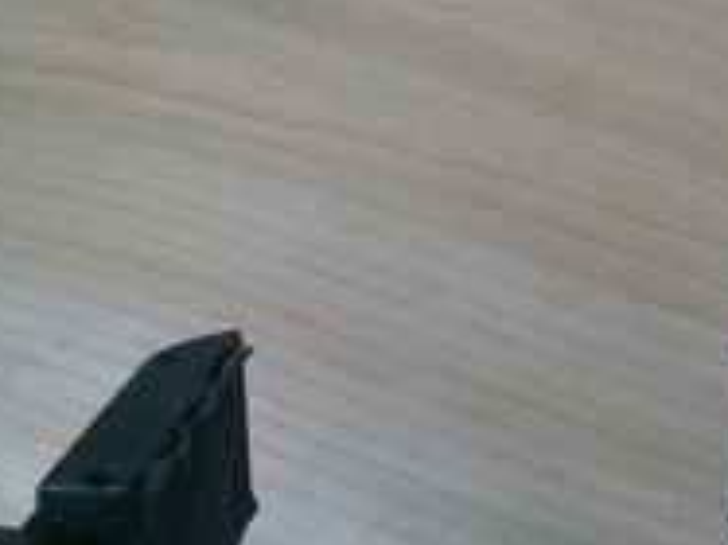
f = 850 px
straight-line distance the spot at (414, 157) to the spot at (473, 208) (cm)	1.8
the spot at (107, 52) distance to camera (cm)	20.5
the spot at (726, 383) depth value (cm)	14.0
the spot at (130, 126) depth value (cm)	18.8
which farther the spot at (453, 317) vs the spot at (414, 157)	spot at (414, 157)
the spot at (118, 293) depth estimate (cm)	16.0
the spot at (473, 208) range from camera (cm)	16.8
